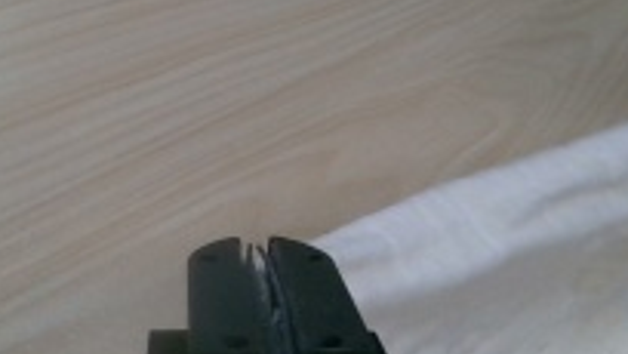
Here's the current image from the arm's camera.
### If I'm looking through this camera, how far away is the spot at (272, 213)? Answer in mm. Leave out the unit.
204

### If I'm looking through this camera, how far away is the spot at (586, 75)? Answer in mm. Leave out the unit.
352

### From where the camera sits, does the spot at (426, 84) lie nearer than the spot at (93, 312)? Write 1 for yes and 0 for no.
0

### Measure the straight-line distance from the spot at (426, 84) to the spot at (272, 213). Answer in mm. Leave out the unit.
115

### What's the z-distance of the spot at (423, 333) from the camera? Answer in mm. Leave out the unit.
192

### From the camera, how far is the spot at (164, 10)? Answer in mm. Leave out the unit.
259

